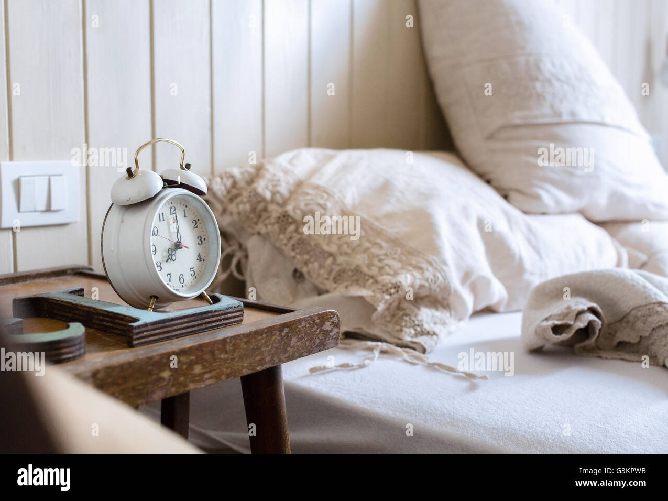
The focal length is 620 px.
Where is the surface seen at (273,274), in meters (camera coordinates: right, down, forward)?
(-0.11, 0.04, 1.10)

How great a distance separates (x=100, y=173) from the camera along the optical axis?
3.28 ft

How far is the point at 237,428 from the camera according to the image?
3.06ft

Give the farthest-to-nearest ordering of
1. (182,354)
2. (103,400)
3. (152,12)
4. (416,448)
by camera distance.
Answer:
(152,12) → (416,448) → (182,354) → (103,400)

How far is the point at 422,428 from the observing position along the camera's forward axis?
2.48 feet

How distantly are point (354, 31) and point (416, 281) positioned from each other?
70cm

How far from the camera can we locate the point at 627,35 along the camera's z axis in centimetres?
240

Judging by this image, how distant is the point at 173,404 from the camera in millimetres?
843

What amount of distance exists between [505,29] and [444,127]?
33cm

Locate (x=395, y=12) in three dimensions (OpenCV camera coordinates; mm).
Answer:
(148, -572, 1499)

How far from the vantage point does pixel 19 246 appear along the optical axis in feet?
3.02

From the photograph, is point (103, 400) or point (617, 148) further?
point (617, 148)

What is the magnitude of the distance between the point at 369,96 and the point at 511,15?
37 centimetres

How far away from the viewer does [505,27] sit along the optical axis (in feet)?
4.66

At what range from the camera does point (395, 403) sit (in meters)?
0.80

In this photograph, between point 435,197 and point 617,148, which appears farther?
point 617,148

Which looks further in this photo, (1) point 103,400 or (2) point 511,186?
(2) point 511,186

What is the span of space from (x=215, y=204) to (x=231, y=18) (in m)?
0.36

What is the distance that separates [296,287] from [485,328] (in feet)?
1.11

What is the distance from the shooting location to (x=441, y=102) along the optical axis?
1.56 metres

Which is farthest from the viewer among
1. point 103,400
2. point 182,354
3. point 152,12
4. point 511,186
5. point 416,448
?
point 511,186

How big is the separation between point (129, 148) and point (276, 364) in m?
0.57

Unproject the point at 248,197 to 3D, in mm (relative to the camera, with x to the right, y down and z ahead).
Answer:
(-149, -91, 1077)
